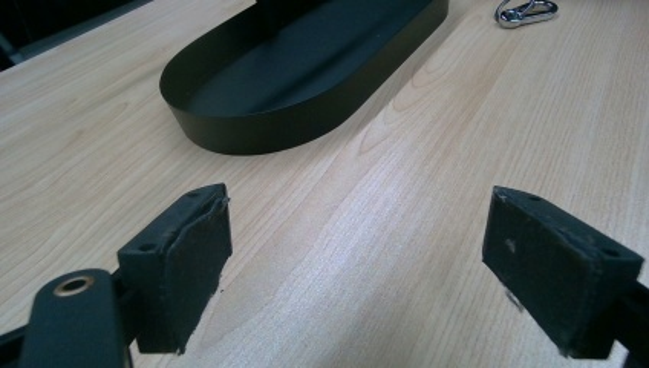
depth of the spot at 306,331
roughly 13.2 cm
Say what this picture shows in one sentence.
A wrist or gripper camera looks across a light wood-grain surface with a dark, round-ended tray-like container on it and a small shiny metal clip near the top right corner.
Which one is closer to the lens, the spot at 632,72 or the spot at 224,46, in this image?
the spot at 632,72
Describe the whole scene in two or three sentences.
Two black gripper fingers reach in from the left and right edges over a pale wood-grain surface. Beyond them is a dark, shallow container with rounded ends, partly cut off by the top of the picture. A small silver metal clip lies near the top right corner, and the top left corner is dark.
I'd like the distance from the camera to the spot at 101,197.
roughly 20.9 cm
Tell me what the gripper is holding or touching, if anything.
The gripper is open and isn't holding anything.
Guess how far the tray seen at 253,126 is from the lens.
roughly 19.9 cm
